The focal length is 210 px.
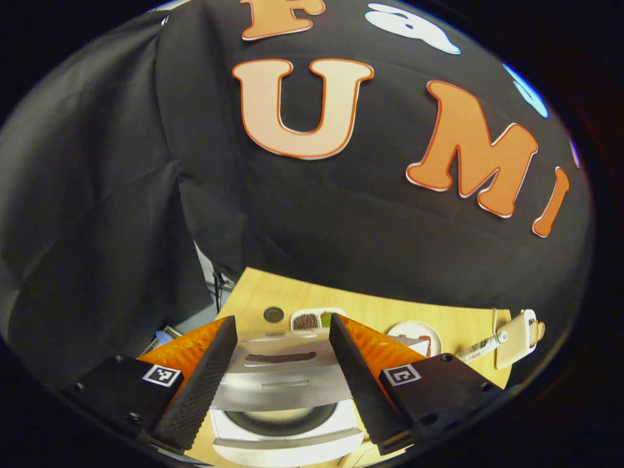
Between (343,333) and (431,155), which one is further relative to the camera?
(431,155)

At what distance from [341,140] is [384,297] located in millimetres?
552

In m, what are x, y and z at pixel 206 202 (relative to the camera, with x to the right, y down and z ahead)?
(-0.389, -0.137, 0.694)

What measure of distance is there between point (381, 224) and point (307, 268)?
31.7 cm

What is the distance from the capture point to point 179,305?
2.780 ft

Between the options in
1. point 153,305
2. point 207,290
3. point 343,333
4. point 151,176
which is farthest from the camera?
point 207,290

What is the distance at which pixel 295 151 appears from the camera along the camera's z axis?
1.544ft

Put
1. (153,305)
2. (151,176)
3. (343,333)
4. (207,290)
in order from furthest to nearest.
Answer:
(207,290)
(153,305)
(151,176)
(343,333)

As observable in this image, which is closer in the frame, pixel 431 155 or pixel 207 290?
pixel 431 155

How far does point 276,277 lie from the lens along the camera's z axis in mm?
650

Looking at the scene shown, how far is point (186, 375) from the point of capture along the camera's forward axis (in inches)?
2.31

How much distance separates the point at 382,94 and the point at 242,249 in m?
0.83

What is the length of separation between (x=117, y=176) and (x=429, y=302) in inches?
41.88

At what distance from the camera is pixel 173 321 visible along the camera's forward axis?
2.854 ft

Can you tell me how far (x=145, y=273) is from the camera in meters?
0.56

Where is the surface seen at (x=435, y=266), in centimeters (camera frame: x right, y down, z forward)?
(34.3, 9.6, 49.7)

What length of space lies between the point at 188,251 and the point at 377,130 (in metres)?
0.89

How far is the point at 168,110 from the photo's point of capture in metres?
0.43

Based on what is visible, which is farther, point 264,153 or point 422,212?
point 264,153

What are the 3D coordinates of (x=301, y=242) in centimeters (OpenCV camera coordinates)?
(-3.3, 2.8, 63.7)

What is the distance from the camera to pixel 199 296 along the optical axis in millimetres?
1019

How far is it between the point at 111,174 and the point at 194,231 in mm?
485

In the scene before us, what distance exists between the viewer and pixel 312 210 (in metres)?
0.55
